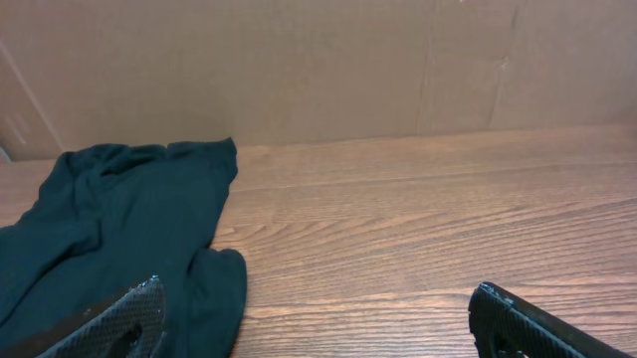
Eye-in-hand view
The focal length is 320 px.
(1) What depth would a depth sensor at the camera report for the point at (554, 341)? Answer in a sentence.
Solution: The camera sees the point at (554, 341) at a depth of 0.063 m.
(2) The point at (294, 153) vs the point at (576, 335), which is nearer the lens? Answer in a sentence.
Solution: Of the point at (294, 153) and the point at (576, 335), the shallower in depth is the point at (576, 335).
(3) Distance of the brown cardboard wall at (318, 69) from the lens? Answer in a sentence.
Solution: The brown cardboard wall at (318, 69) is at a depth of 0.545 m.
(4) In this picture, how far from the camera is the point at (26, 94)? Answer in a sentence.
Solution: The camera depth at the point at (26, 94) is 0.529 m.
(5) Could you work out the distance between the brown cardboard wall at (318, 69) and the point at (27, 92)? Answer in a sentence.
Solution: The point at (27, 92) lies at a distance from the brown cardboard wall at (318, 69) of about 0.483 m.
